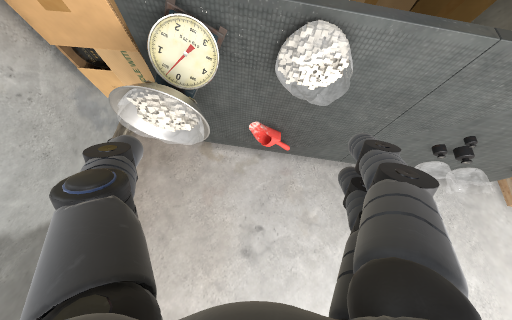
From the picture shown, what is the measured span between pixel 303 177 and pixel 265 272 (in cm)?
50.6

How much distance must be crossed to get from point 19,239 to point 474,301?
1.891 meters

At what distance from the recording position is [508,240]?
1.033 m

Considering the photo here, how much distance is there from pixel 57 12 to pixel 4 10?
0.142 metres

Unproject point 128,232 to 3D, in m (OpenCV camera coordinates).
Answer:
(-0.044, 0.025, 0.066)

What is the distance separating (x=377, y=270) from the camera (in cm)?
4.5

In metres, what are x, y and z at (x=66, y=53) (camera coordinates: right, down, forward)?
(-0.672, -0.378, 0.678)

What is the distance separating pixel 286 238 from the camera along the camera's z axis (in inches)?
36.57

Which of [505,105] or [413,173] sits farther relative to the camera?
[505,105]

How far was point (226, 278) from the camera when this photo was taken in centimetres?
84.1

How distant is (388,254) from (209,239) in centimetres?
94.8

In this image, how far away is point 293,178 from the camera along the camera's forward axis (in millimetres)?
1052

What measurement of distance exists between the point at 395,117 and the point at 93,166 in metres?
0.874

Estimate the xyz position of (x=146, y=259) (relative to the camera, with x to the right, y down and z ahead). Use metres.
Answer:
(-0.036, 0.033, 0.063)

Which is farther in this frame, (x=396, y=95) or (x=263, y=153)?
(x=263, y=153)

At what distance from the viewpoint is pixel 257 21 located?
460 millimetres

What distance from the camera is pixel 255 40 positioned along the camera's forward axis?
504mm

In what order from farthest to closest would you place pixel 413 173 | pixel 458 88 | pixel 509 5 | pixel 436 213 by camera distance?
pixel 509 5
pixel 458 88
pixel 413 173
pixel 436 213

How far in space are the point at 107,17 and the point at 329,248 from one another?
1.197 metres

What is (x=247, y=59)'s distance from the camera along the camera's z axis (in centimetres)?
55.9

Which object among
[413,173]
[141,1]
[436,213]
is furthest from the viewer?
[141,1]

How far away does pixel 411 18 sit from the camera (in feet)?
1.412
